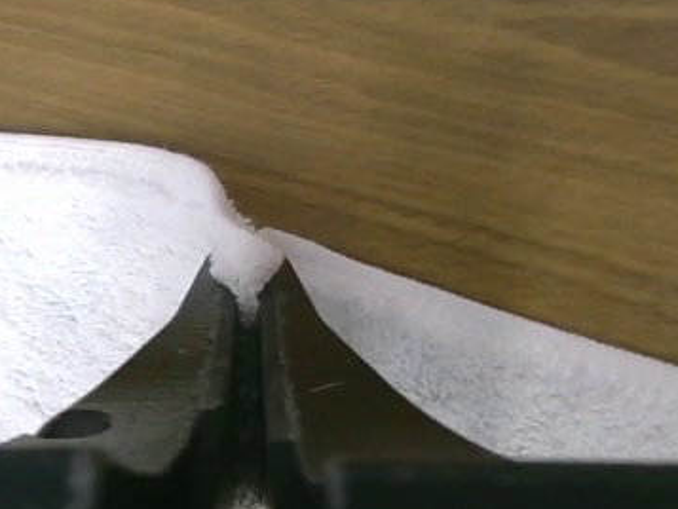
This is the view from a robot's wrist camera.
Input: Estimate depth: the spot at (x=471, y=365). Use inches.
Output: ~5.6 in
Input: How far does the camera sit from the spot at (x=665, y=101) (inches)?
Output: ~5.4 in
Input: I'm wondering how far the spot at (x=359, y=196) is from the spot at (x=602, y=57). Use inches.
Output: ~2.0 in
